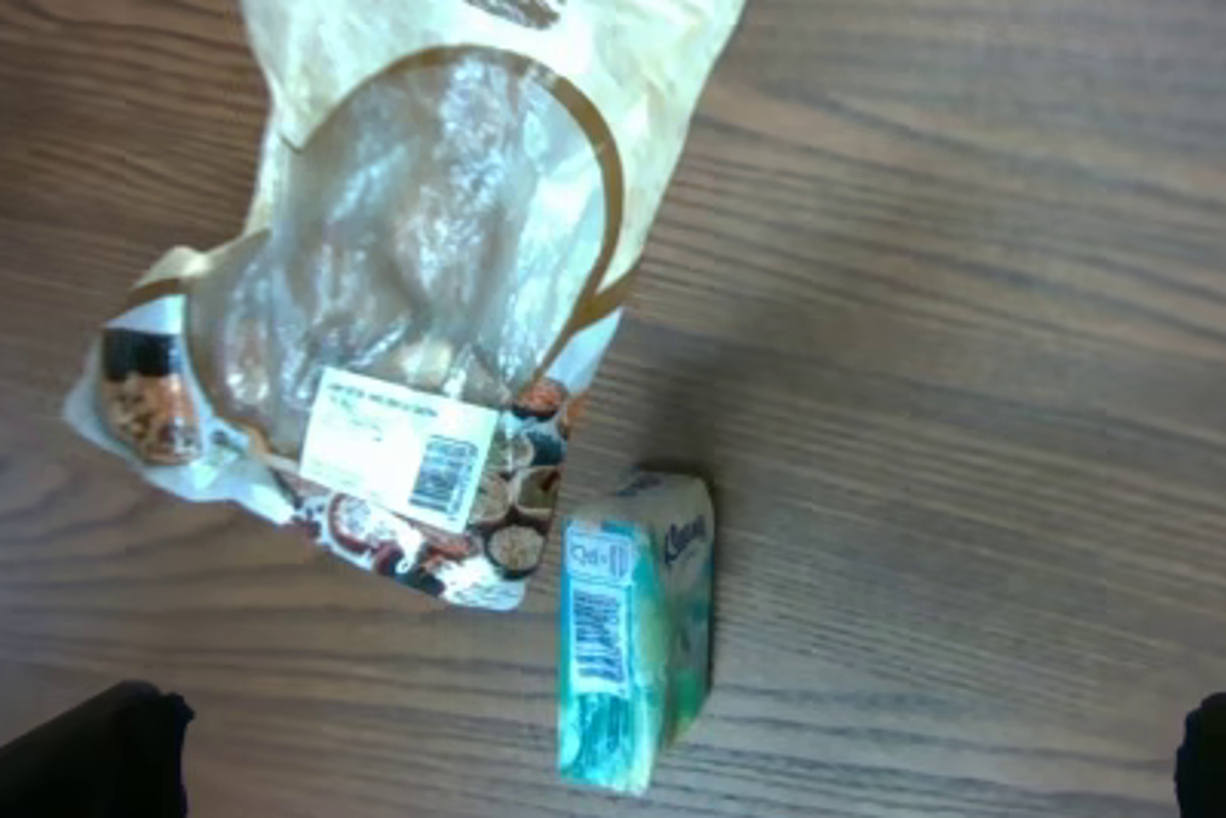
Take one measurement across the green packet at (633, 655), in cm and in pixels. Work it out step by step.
Physical span ≈ 8.3 cm
Edges: (628, 792), (641, 473)
Span in pixels = √((641 - 628)² + (792 - 473)²) = 319 px
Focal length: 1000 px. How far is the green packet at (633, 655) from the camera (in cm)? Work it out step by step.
Depth = focal length × physical span / span in pixels = 1000 × 8.3 / 319 = 26.0 cm
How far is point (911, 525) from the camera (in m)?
0.284
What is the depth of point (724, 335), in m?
0.287
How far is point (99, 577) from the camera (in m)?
0.344
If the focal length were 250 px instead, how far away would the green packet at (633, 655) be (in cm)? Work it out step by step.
Depth = focal length × physical span / span in pixels = 250 × 8.3 / 319 = 6.5 cm
